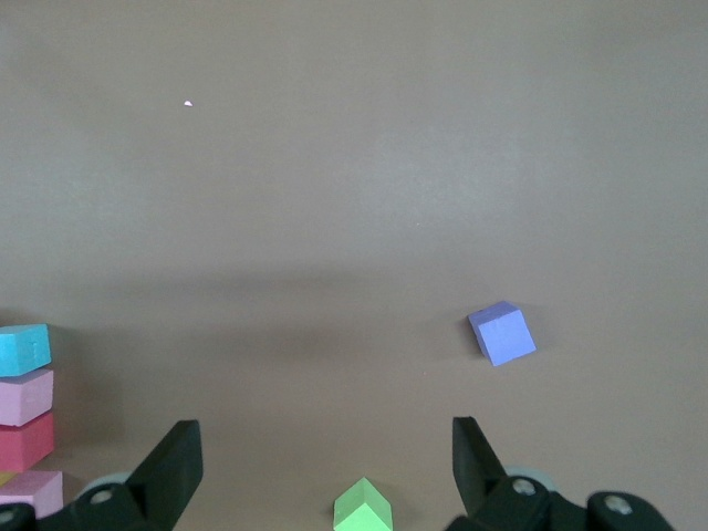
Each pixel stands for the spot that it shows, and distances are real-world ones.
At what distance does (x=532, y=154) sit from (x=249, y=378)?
1.670 feet

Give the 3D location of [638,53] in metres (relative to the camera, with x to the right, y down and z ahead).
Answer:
(0.370, -0.281, 0.556)

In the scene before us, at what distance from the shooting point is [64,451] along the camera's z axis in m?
0.650

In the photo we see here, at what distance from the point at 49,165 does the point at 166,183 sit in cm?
17.1

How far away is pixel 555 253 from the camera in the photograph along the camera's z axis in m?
0.591

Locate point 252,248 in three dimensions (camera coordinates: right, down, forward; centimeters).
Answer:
(-14.7, -2.7, 60.5)

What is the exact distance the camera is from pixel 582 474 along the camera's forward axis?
0.626 m

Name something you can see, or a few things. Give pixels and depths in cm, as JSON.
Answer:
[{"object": "loose purple cube", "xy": [502, 334], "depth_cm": 54.9}]

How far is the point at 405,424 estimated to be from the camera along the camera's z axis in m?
0.627

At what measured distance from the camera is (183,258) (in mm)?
610

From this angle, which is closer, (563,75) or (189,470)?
(189,470)

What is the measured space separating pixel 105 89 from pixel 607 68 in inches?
26.78

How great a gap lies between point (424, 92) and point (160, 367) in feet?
1.782

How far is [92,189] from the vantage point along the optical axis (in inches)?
23.76

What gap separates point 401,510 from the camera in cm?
64.3

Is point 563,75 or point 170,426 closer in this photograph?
point 563,75

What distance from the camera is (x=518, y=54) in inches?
22.16
